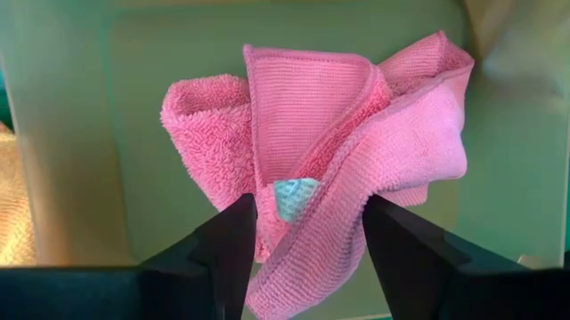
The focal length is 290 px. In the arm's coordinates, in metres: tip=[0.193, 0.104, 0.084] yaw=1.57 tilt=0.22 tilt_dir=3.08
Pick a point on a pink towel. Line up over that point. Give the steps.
Pink towel: at (321, 141)
Spot straight below the gripper: (311, 207)
Offset right in the picture ≈ 0.011 m
Offset up in the picture ≈ 0.021 m
Picture right, in the arm's axes = (cos(yaw), sin(yaw)) = (cos(1.57), sin(1.57)) = (0.001, 1.000)
Picture up, in the arm's axes = (-sin(yaw), cos(yaw)) = (-1.000, 0.001)
Move = offset right · picture right + offset up · picture up = 0.011 · (0.001, 1.000) + 0.021 · (-1.000, 0.001) = (-0.021, 0.011) m
Goal = tip + move = (0.193, 0.104) + (-0.021, 0.011) = (0.172, 0.115) m
Distance to move = √((-0.021)² + 0.011²) = 0.024 m
Lined up already (within 0.02 m)? 0.024 ≥ 0.02, so no
